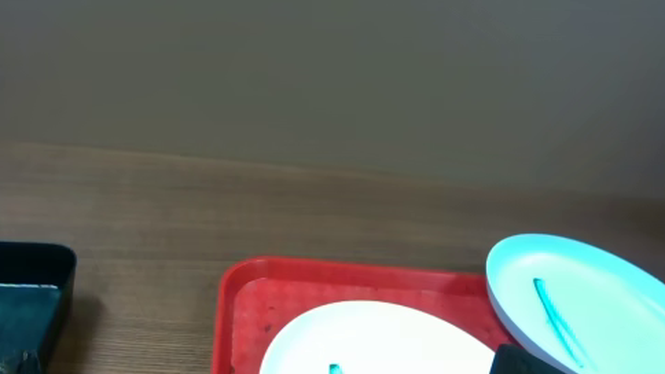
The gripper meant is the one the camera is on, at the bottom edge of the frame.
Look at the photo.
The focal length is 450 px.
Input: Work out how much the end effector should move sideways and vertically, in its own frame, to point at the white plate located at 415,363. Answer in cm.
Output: 10.8 centimeters right; 17.0 centimeters down
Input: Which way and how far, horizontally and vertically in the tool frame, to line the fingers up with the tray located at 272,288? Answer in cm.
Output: 0.3 centimeters right; 15.4 centimeters down
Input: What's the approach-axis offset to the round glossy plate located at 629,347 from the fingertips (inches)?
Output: 8.3 inches
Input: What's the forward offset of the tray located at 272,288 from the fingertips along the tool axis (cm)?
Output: 24.5 centimeters
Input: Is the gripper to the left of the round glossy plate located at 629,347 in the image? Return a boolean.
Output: true
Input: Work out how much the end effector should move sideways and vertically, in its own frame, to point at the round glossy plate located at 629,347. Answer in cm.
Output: 30.2 centimeters right; 19.0 centimeters down
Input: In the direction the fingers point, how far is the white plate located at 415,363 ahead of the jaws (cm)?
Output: 17.3 centimeters
